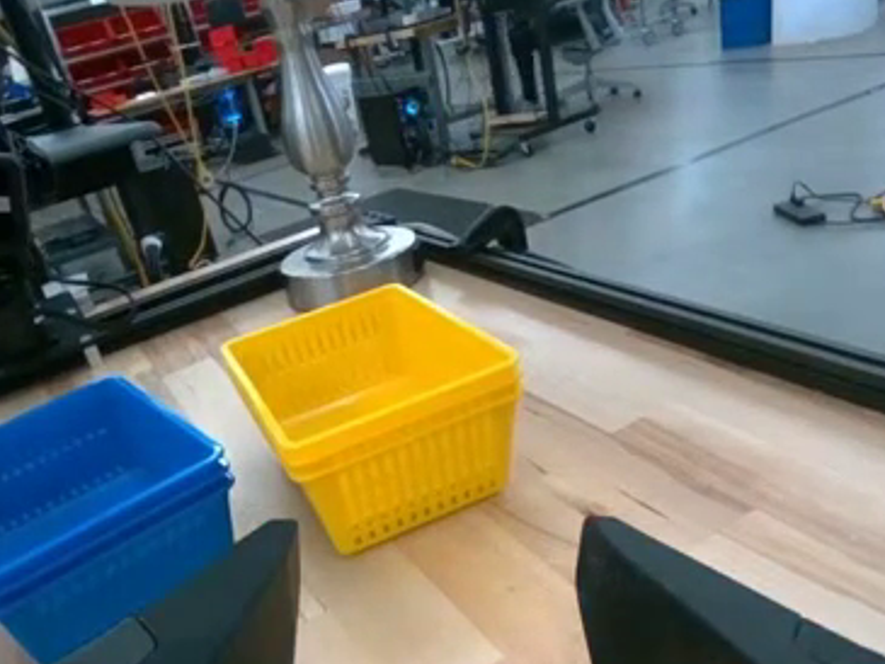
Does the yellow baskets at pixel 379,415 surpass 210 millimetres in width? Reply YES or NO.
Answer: NO
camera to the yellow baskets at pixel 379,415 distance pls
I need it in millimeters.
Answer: 323 millimetres
